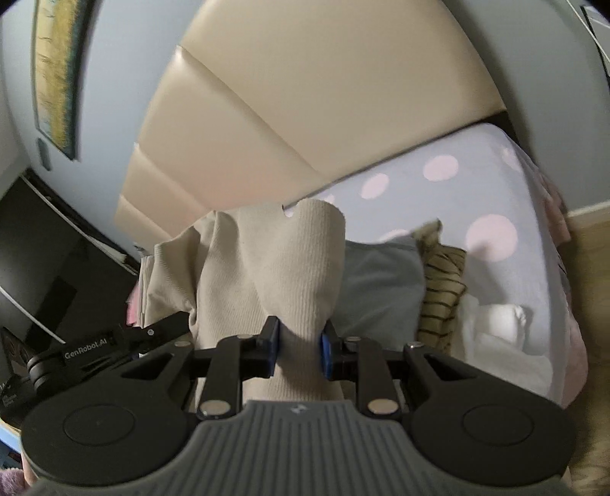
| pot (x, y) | no pot visible |
| camera range to the surface at column 66, row 189 | 1721 mm |
| polka-dot bedsheet (x, y) | column 475, row 190 |
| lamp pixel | not in frame |
